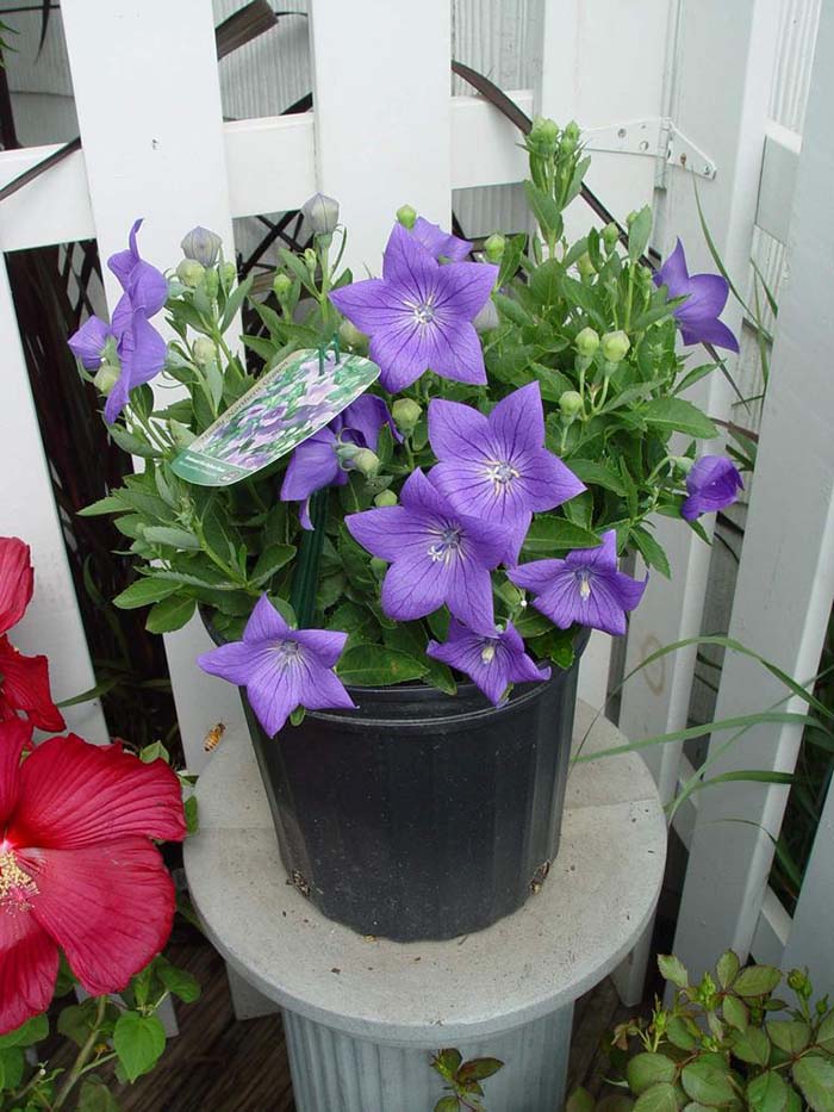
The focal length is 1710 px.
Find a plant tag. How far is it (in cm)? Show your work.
Location: (275, 416)
Edges: (182, 478), (368, 359)
Apparent size = √((368 − 182)² + (478 − 359)²) = 221 px
Actual size ≈ 11.1 cm
Depth = focal length × actual size / apparent size = 1710 × 11.1 / 221 = 85.9 cm
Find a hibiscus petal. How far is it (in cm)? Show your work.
Location: (94, 796)
Edges: (20, 794), (181, 799)
Apparent size = √((181 − 20)² + (799 − 794)²) = 161 px
Actual size ≈ 9.7 cm
Depth = focal length × actual size / apparent size = 1710 × 9.7 / 161 = 103.0 cm
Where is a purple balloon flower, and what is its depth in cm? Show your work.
Location: (126, 327)
Edges: (110, 422), (141, 222)
Apparent size = √((141 − 110)² + (422 − 222)²) = 202 px
Actual size ≈ 10.7 cm
Depth = focal length × actual size / apparent size = 1710 × 10.7 / 202 = 90.6 cm
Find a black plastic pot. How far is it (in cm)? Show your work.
Location: (422, 805)
Edges: (279, 838), (567, 766)
Apparent size = √((567 − 279)² + (838 − 766)²) = 297 px
Actual size ≈ 17.6 cm
Depth = focal length × actual size / apparent size = 1710 × 17.6 / 297 = 101.3 cm
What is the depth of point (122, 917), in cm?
102.4
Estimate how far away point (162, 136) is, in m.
1.11
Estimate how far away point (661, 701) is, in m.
1.42
